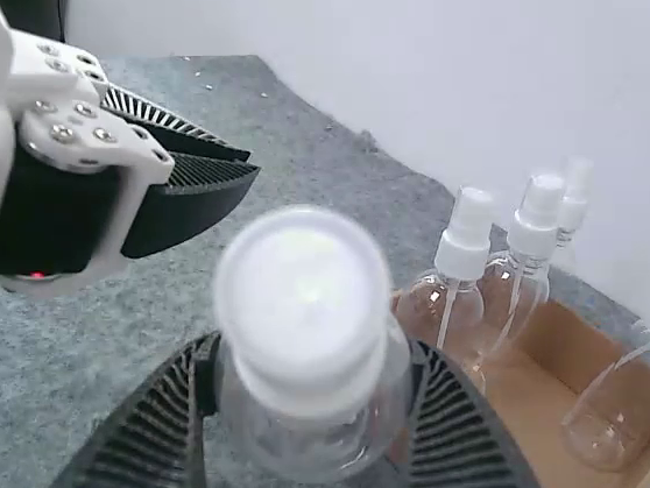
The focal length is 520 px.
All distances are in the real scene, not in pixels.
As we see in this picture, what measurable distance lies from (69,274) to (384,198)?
1.317ft

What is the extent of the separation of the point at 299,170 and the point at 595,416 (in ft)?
1.091

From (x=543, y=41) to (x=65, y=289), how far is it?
0.451 m

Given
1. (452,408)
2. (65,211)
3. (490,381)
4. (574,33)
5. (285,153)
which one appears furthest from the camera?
(285,153)

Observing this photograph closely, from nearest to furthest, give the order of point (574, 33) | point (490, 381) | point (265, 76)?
point (490, 381) → point (574, 33) → point (265, 76)

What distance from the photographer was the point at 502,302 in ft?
0.986

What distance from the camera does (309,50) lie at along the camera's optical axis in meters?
0.670

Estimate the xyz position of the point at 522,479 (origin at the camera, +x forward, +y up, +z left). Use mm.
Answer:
(81, -36, -30)

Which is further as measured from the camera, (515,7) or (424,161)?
(424,161)

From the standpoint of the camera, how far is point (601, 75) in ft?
1.419

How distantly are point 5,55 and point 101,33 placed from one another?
1140 mm

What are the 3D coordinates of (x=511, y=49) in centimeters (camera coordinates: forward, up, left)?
(48.2, 17.8, -17.1)

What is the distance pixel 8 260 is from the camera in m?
0.130

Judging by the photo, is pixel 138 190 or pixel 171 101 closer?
pixel 138 190

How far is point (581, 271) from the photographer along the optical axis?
0.486m

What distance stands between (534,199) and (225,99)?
45.7 centimetres

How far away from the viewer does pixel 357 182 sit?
21.11 inches

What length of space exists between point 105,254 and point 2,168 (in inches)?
1.46

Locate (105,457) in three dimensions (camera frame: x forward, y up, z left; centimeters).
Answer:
(8.4, -3.4, 3.5)

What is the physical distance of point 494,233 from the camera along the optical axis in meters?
0.519

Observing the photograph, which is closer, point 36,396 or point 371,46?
point 36,396

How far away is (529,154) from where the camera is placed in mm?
494

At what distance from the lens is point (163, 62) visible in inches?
26.84
